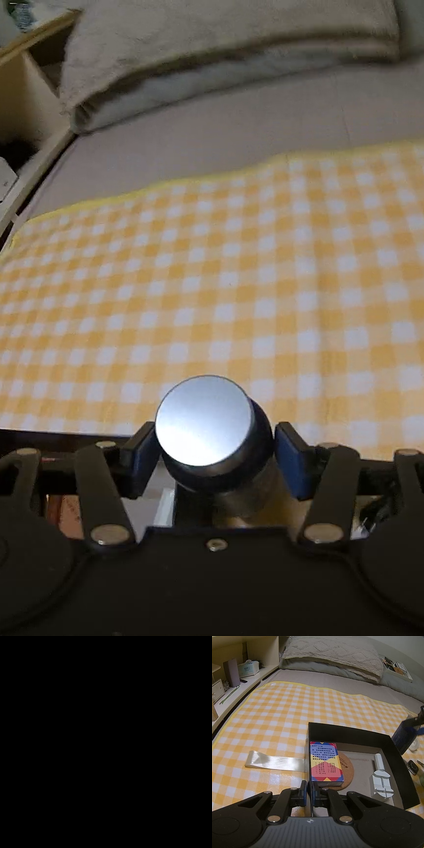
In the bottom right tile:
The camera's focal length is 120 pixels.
Q1. The card box at (325, 762) or the checked cloth at (277, 714): which one is nearer the camera?
A1. The card box.

Q2. The black box at (344, 730) or the spot at pixel (303, 683): which one is nearer the camera?
A2. The black box at (344, 730).

Q3. The spot at pixel (216, 780) or the spot at pixel (367, 782): which one is nearer the camera?
A3. The spot at pixel (216, 780).

Q4. The spot at pixel (250, 735) or the spot at pixel (243, 715): which one is nearer the camera?
A4. The spot at pixel (250, 735).

Q5. The spot at pixel (213, 797) or the spot at pixel (245, 754): which one is nearer the camera?
A5. The spot at pixel (213, 797).

Q6. What's the straight distance from the checked cloth at (277, 714) over to the black box at (344, 730)?
A6. 203 millimeters.

Q7. Estimate the true distance between the card box at (325, 762) and the spot at pixel (245, 754).
A7. 164 millimeters.

Q8. Between the spot at pixel (213, 797) and the spot at pixel (216, 780), how far is it?
A8. 35 millimeters.

